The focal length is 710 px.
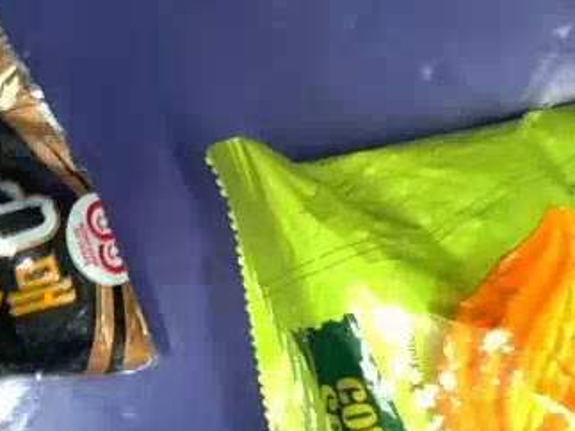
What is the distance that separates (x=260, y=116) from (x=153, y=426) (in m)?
0.094

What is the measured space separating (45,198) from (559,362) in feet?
0.390

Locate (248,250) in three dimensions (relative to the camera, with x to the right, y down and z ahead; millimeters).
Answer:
(-10, 9, 174)

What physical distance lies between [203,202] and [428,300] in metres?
0.073

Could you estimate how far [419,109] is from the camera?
7.67 inches

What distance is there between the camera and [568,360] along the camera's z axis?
0.486ft

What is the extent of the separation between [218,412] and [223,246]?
0.048m

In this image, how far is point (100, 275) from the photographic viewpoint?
6.70 inches

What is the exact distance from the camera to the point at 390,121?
0.195 metres

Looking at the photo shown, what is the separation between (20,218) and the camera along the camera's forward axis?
157mm

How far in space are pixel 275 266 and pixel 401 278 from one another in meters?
0.030

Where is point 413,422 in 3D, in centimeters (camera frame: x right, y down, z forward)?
(2.6, 4.4, 15.0)

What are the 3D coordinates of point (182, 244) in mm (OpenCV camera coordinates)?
(-30, 8, 196)

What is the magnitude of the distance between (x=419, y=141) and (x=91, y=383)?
113 millimetres

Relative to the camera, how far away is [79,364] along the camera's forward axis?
0.565ft

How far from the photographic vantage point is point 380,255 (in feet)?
0.495

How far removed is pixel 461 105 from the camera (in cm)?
19.5

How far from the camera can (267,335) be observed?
0.174 m
